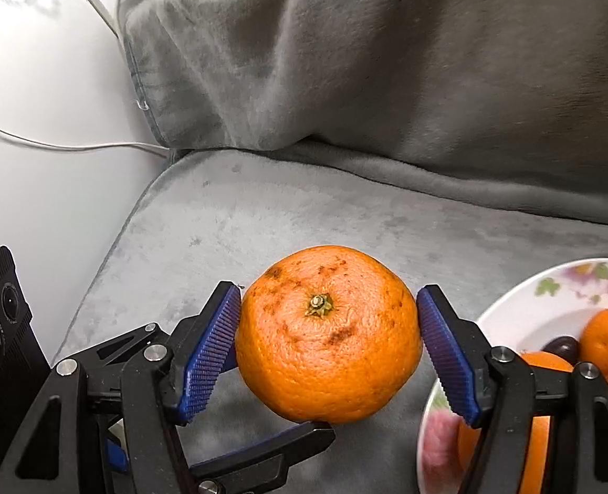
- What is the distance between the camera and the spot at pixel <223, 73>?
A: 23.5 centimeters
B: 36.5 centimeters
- A
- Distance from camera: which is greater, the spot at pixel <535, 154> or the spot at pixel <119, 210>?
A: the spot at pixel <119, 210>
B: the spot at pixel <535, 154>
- A
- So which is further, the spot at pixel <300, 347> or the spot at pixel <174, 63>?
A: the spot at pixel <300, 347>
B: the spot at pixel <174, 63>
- B
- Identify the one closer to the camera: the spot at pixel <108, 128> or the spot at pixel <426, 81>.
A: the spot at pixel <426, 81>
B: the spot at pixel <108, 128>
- A
